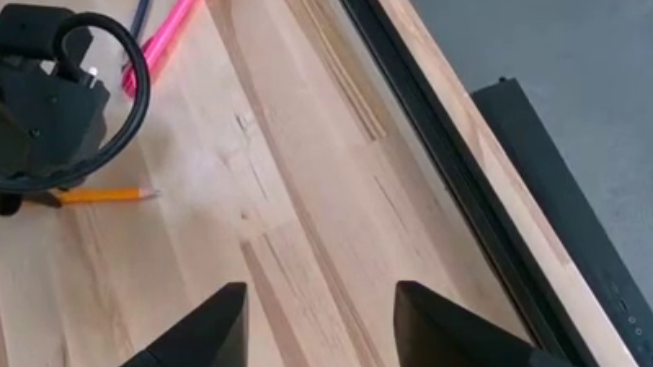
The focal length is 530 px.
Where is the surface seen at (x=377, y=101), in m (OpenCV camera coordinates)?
(0.036, -0.058, 0.390)

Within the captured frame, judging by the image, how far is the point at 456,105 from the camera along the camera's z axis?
0.380 metres

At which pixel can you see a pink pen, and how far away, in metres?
(173,17), 0.429 metres

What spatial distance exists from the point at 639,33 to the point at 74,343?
58.68 inches

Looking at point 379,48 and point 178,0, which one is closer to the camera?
point 379,48

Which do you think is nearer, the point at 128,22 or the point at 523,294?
the point at 523,294

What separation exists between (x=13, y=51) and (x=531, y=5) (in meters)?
1.432

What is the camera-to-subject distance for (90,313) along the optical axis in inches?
13.67

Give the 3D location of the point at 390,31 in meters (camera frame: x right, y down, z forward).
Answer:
(0.047, -0.113, 0.407)

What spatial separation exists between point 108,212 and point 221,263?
0.319 ft

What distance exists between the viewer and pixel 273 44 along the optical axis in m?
0.418

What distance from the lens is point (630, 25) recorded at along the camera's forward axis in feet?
4.623

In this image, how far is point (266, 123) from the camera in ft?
1.287

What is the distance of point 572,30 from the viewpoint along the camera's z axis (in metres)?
1.419

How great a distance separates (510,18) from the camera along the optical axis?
1.452 meters

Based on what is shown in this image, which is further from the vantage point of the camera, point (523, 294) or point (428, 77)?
point (428, 77)

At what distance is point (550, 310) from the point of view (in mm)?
324

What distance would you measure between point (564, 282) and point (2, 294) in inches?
14.90
